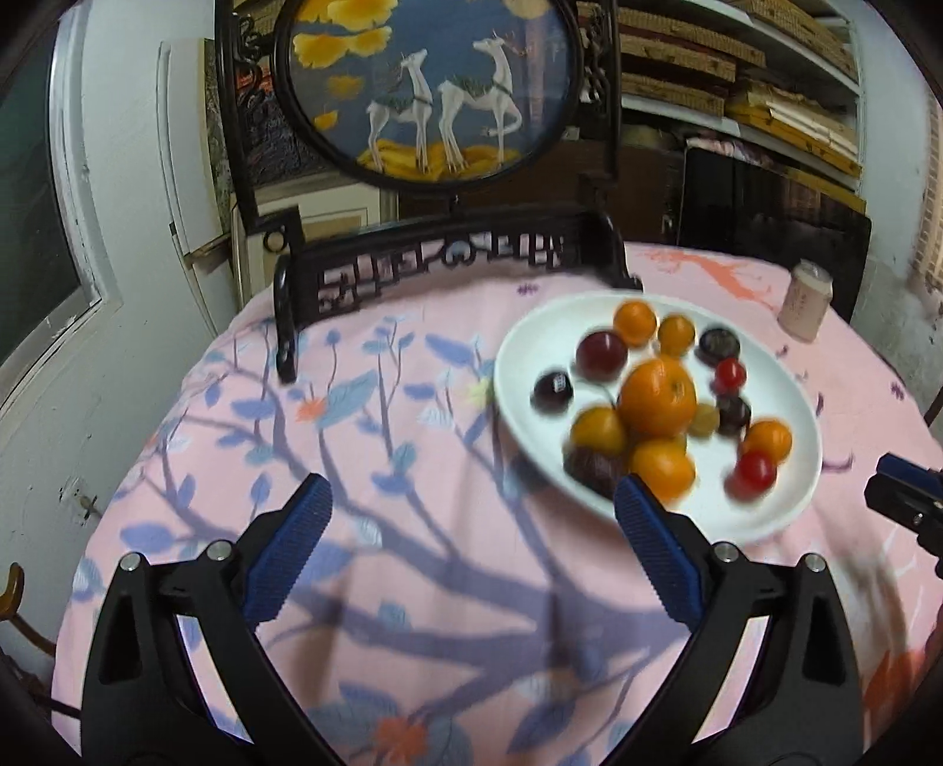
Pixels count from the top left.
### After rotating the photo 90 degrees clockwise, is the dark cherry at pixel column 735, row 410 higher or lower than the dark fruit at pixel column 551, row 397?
lower

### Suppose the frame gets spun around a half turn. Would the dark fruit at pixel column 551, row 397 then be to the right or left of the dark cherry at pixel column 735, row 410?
right

